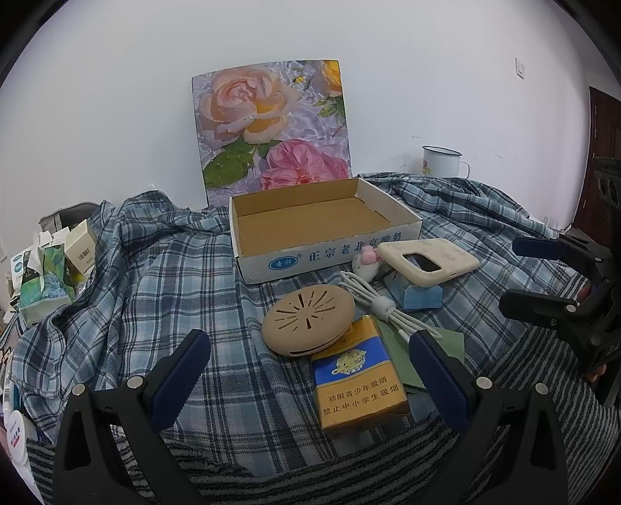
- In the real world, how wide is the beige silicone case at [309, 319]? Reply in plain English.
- That'd be about 7.9 centimeters.
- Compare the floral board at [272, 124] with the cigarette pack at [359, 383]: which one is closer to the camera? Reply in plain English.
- The cigarette pack is the nearer one.
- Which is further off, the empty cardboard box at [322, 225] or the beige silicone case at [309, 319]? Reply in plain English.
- The empty cardboard box, by depth.
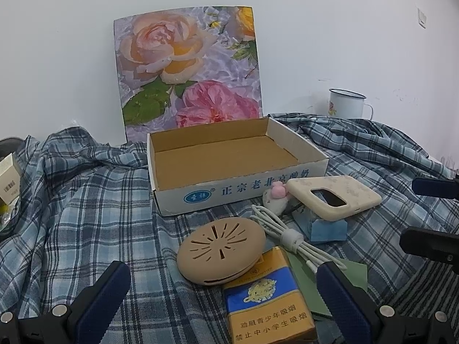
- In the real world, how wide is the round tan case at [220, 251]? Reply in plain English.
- That'd be about 7.8 centimeters.
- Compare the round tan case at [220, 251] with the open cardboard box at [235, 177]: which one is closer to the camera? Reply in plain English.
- The round tan case is the nearer one.
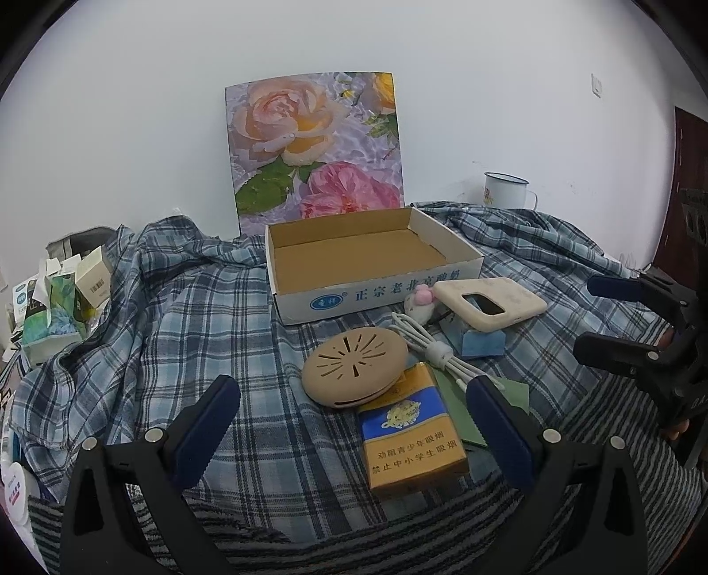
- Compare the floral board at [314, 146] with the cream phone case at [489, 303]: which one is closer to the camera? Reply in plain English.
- The cream phone case is the nearer one.
